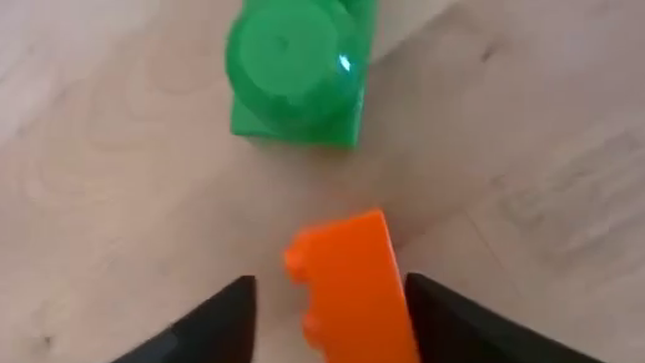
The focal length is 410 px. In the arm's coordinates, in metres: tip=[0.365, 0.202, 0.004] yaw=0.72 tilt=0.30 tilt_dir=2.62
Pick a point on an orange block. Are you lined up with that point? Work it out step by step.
Orange block: at (358, 328)
Where the gripper would land: (330, 298)
Offset right in the picture ≈ 0.006 m
Offset up in the picture ≈ 0.000 m
Picture right, in the arm's axes = (cos(yaw), sin(yaw)) = (cos(0.72), sin(0.72)) = (0.752, 0.659)
Picture up, in the arm's axes = (-sin(yaw), cos(yaw)) = (-0.659, 0.752)
Move = offset right * picture right + offset up * picture up = 0.006 * (0.752, 0.659) + 0.000 * (-0.659, 0.752) = (0.005, 0.004) m
Goal = tip + move = (0.365, 0.202) + (0.005, 0.004) = (0.370, 0.206) m
Length of the move = sqrt(0.005^2 + 0.004^2) = 0.006 m
Lined up (within 0.02 m)? 0.006 < 0.02, so yes
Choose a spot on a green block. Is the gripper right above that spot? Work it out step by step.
Green block: at (297, 67)
Where the gripper would land: (330, 298)
Offset right in the picture ≈ -0.006 m
Offset up in the picture ≈ 0.052 m
Picture right, in the arm's axes = (cos(yaw), sin(yaw)) = (cos(0.72), sin(0.72)) = (0.752, 0.659)
Picture up, in the arm's axes = (-sin(yaw), cos(yaw)) = (-0.659, 0.752)
Move = offset right * picture right + offset up * picture up = -0.006 * (0.752, 0.659) + 0.052 * (-0.659, 0.752) = (-0.039, 0.035) m
Goal = tip + move = (0.365, 0.202) + (-0.039, 0.035) = (0.326, 0.237) m
Length of the move = sqrt((-0.039)^2 + 0.035^2) = 0.052 m
Lined up (within 0.02 m)? 0.052 >= 0.02, so no
